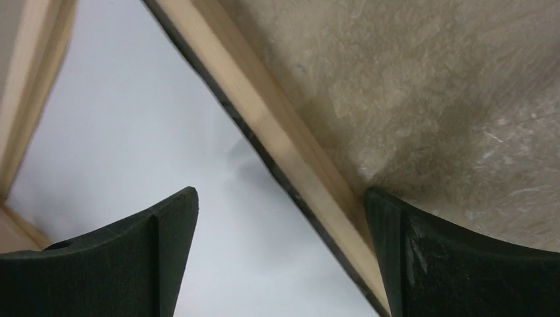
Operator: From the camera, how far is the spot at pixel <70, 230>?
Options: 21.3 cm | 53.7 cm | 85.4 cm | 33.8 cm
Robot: 33.8 cm
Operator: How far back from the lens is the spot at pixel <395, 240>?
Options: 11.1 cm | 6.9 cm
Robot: 11.1 cm
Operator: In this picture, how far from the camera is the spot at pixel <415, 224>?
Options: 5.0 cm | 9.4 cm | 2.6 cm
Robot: 9.4 cm
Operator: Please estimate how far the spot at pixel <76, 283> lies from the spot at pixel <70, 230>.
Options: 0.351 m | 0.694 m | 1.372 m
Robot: 0.351 m
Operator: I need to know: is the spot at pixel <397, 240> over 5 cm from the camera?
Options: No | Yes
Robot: Yes
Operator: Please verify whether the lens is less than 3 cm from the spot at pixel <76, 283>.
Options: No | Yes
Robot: No
